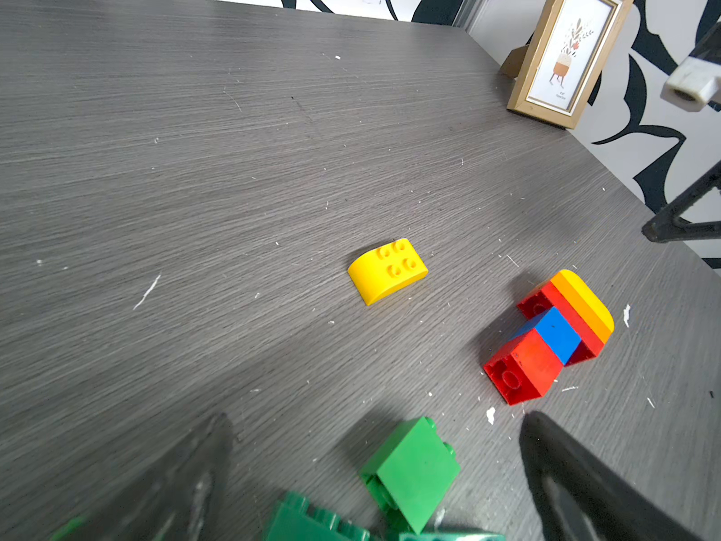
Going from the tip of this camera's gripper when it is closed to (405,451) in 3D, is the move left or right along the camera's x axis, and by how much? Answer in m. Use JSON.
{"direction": "right", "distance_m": 0.020}

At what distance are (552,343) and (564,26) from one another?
0.52 m

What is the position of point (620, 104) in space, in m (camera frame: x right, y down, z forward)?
(0.491, -0.293, 0.542)

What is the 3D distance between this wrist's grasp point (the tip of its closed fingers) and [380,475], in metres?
0.07

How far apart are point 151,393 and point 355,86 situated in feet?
1.23

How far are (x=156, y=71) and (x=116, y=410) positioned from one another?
278 mm

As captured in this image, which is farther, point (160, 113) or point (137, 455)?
point (160, 113)

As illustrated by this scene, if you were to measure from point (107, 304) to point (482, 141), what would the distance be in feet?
1.46

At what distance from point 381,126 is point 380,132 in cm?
1.1

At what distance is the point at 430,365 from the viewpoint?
224mm

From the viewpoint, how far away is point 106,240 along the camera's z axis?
0.20m

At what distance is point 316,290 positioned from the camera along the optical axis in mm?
225

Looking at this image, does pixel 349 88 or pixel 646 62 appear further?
pixel 646 62

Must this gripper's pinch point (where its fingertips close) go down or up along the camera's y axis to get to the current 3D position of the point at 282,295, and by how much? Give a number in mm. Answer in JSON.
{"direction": "up", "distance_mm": 31}

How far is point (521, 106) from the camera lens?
0.51 meters

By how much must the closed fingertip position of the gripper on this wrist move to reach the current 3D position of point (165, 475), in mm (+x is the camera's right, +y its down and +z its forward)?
(-48, -4, -26)

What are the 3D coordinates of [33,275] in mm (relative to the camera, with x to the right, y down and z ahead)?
(-180, 2, 174)

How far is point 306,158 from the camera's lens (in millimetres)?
291

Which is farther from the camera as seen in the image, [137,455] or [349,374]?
[349,374]

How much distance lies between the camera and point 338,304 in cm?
22.5

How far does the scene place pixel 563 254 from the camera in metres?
0.35

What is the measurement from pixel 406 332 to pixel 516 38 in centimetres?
74.1

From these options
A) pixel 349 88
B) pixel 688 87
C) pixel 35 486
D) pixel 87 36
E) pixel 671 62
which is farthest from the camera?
pixel 671 62

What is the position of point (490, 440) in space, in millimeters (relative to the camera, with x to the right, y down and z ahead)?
(90, 110, 210)

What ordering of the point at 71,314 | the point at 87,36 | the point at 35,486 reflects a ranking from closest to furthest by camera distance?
the point at 35,486
the point at 71,314
the point at 87,36

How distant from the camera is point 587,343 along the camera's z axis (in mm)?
236

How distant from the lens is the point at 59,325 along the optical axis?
0.547 feet
